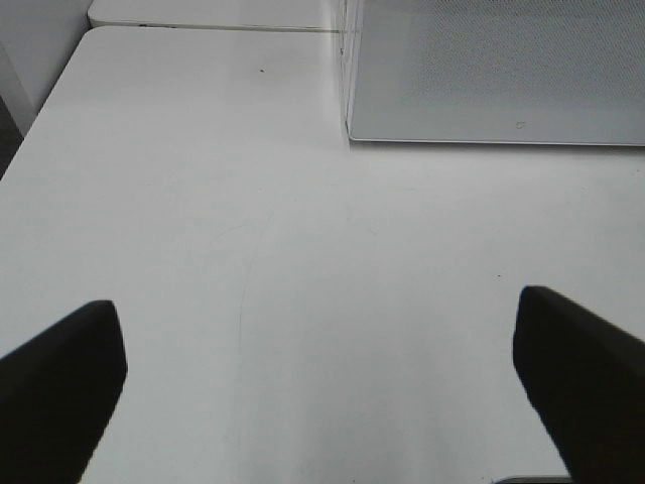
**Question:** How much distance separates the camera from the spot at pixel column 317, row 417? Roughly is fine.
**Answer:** The z-distance from the camera to the spot at pixel column 317, row 417 is 35 centimeters.

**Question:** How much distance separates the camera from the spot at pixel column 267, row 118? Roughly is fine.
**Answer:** The z-distance from the camera to the spot at pixel column 267, row 118 is 57 centimeters.

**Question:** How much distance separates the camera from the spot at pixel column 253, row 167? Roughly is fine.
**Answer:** The z-distance from the camera to the spot at pixel column 253, row 167 is 52 centimeters.

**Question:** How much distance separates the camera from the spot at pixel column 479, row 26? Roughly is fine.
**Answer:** The z-distance from the camera to the spot at pixel column 479, row 26 is 44 centimeters.

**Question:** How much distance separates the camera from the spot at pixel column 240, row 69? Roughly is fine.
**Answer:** The z-distance from the camera to the spot at pixel column 240, row 69 is 64 centimeters.

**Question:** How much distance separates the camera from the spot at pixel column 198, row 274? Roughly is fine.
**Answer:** The z-distance from the camera to the spot at pixel column 198, row 274 is 42 centimeters.

